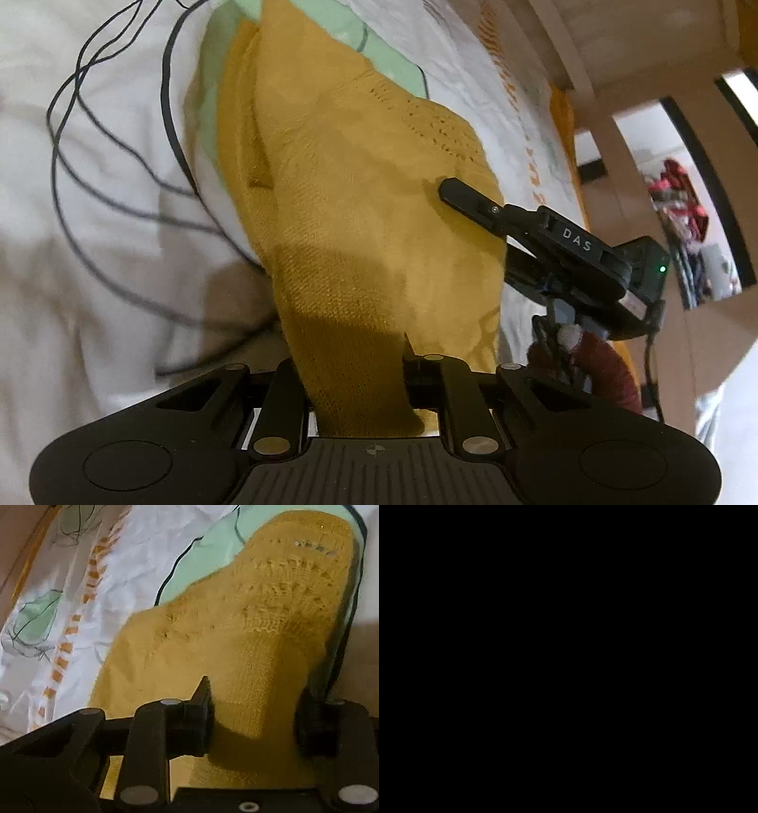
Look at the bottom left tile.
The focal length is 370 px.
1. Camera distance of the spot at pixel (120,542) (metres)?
~0.548 metres
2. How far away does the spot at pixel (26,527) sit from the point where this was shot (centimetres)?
~95.5 centimetres
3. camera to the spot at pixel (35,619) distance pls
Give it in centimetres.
~69.7 centimetres
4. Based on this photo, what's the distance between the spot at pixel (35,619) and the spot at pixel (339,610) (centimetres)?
~68.2 centimetres
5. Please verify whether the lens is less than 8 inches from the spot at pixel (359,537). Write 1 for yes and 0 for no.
1
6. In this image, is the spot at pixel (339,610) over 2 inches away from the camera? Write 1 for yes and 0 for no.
1
